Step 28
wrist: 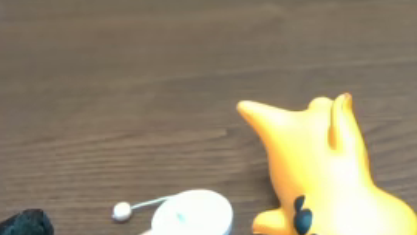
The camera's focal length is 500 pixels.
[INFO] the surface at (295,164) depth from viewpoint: 28.8 centimetres
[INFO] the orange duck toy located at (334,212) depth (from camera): 24.4 centimetres
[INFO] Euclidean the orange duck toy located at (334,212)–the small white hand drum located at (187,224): 11.2 centimetres
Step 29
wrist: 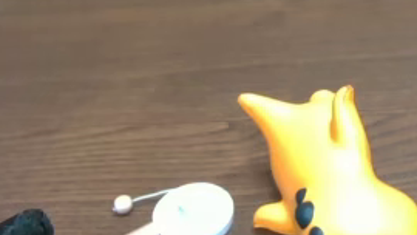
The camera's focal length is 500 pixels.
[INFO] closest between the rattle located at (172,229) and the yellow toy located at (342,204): the yellow toy
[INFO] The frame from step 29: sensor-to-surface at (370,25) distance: 50.1 centimetres
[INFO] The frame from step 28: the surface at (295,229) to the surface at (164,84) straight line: 26.9 centimetres
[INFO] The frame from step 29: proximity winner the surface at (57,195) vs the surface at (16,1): the surface at (57,195)
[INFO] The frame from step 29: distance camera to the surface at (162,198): 35.9 centimetres
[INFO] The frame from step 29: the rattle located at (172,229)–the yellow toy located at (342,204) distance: 11.8 centimetres
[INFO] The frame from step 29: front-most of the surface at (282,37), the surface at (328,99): the surface at (328,99)
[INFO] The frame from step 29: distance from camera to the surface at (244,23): 55.4 centimetres
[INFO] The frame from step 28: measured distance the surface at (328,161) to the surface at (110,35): 39.6 centimetres
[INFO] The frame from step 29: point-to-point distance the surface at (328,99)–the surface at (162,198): 13.3 centimetres
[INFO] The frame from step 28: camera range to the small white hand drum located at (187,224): 32.7 centimetres
